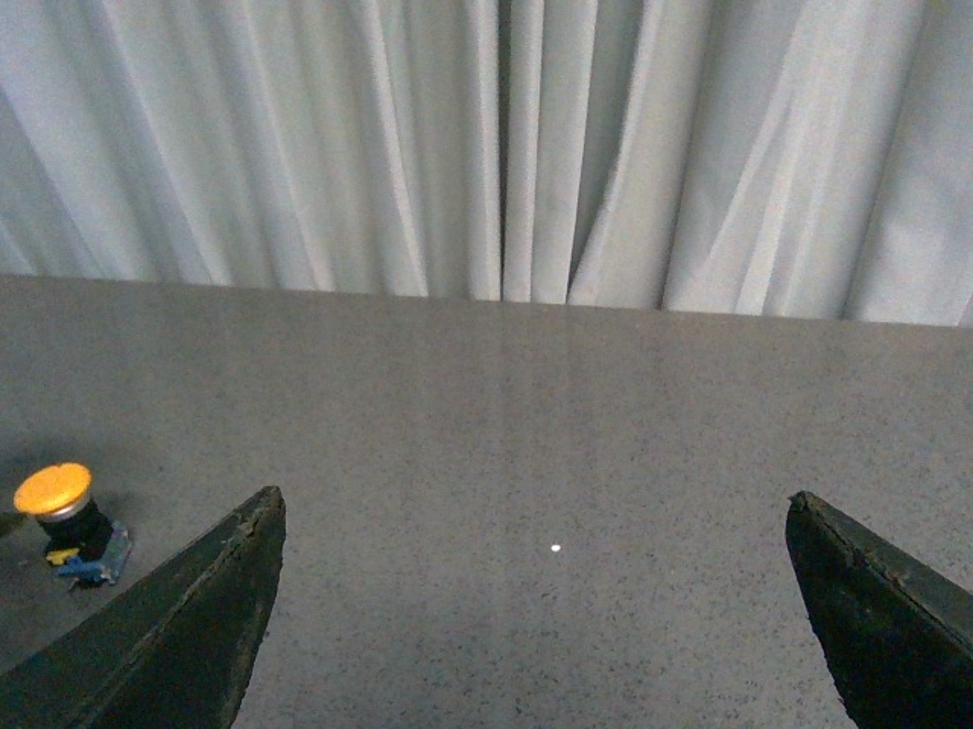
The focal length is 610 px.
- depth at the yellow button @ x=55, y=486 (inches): 14
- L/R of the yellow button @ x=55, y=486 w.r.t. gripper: left
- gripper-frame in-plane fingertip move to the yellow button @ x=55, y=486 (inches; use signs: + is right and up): (-10, -6)
